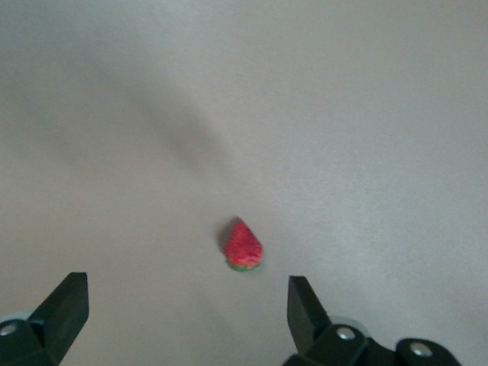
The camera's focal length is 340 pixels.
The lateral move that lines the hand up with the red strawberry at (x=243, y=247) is 3.7 centimeters right.
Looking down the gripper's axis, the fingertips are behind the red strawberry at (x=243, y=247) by 10.9 centimeters.
